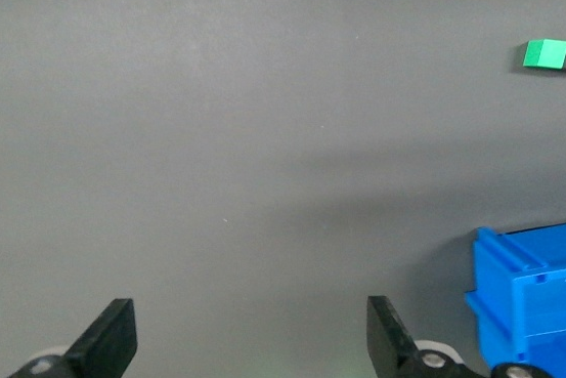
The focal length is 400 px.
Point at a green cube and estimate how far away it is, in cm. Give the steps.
Pixel: (546, 53)
Edge pixels: (545, 67), (547, 39)
Span in the image = √((547 − 545)² + (67 − 39)²) = 28 px
True span ≈ 3.6 cm
Distance from the camera = focal length × true span ÷ span in the image = 400 × 3.6 ÷ 28 = 51.4 cm
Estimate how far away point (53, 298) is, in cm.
67.1
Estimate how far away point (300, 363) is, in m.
0.707
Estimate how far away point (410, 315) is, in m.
0.681
